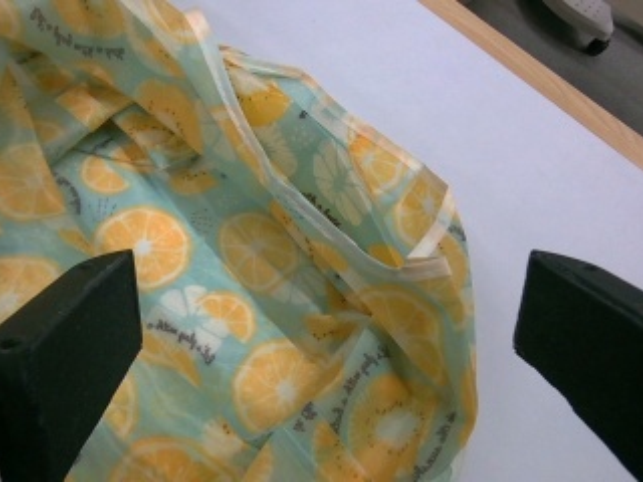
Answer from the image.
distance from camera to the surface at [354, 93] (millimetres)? 334
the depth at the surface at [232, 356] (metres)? 0.219
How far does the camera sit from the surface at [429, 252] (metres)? 0.205
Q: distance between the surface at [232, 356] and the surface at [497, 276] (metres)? 0.175
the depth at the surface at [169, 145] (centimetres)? 23.9
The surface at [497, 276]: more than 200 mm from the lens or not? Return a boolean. true
